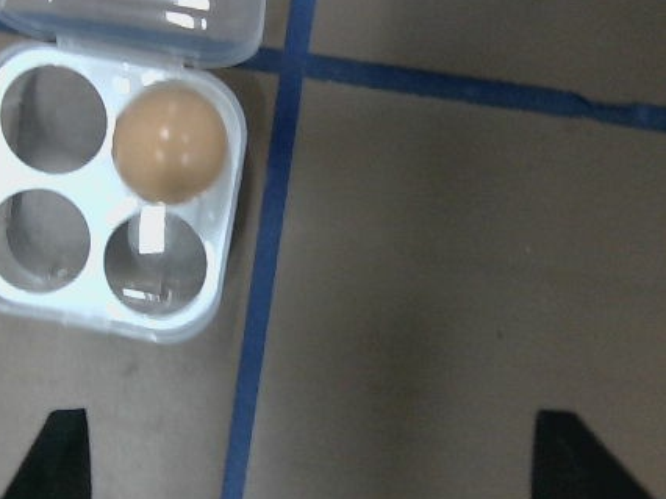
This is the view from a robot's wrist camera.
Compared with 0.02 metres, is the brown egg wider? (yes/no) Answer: Yes.
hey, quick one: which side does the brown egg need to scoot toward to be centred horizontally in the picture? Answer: Right.
